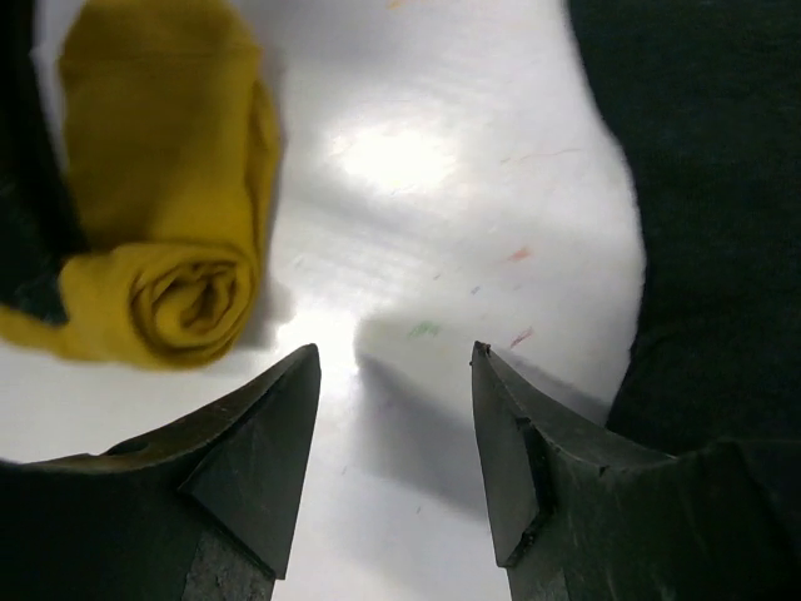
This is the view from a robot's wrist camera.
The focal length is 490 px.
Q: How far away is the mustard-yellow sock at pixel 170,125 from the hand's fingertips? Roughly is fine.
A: 11 centimeters
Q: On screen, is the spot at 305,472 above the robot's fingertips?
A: no
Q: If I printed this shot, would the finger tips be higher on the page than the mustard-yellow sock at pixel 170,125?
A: no
